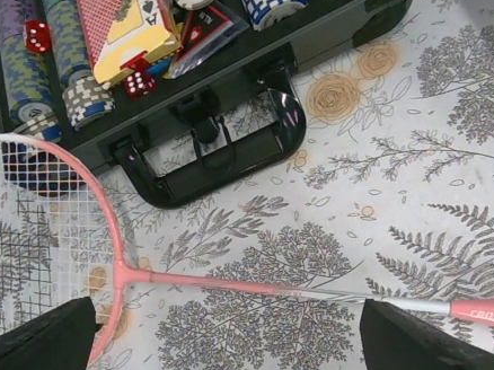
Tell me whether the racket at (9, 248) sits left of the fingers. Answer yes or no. Yes
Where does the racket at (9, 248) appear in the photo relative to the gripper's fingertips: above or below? In the photo, the racket at (9, 248) is above the gripper's fingertips.
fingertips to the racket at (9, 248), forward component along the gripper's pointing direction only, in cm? The racket at (9, 248): 20.2 cm.
